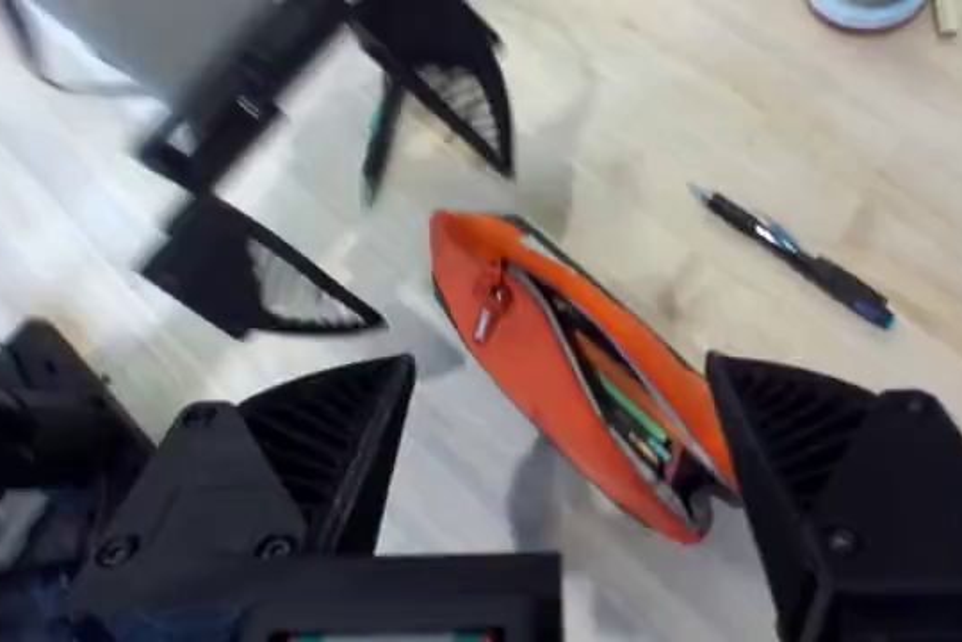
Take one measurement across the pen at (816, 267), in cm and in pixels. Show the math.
Physical size ≈ 13.6 cm
Edge pixels: (703, 189), (893, 321)
Apparent size = √((893 - 703)² + (321 - 189)²) = 231 px
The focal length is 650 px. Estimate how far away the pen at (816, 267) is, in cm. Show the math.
Distance from the camera = focal length · physical size / apparent size = 650 · 13.6 / 231 = 38.3 cm
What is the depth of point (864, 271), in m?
0.390
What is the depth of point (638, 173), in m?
0.427
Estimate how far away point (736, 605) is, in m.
0.361
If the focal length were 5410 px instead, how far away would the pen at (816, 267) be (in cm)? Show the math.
Distance from the camera = focal length · physical size / apparent size = 5410 · 13.6 / 231 = 318.5 cm
